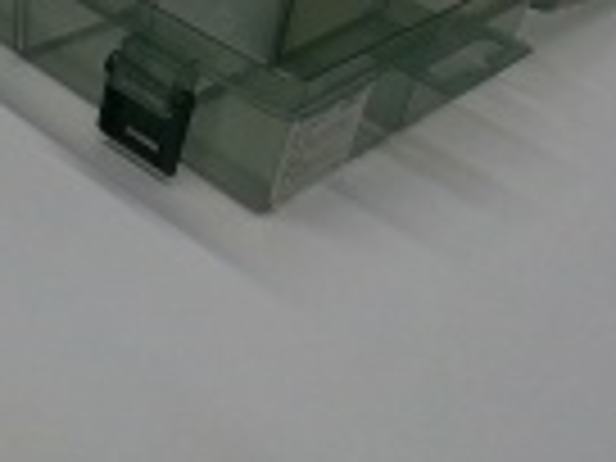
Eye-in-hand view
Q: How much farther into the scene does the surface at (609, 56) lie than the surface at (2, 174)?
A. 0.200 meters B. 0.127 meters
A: B
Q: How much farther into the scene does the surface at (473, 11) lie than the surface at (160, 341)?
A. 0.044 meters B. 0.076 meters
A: B
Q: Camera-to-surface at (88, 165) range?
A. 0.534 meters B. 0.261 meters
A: B
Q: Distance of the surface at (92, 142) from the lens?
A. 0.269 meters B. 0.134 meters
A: A
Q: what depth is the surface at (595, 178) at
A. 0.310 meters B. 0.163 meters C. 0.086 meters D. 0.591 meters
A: A
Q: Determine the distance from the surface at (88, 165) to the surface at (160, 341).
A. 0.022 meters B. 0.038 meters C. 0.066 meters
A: C
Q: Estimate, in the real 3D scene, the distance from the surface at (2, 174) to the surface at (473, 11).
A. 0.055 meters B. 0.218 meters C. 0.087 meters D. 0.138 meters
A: D
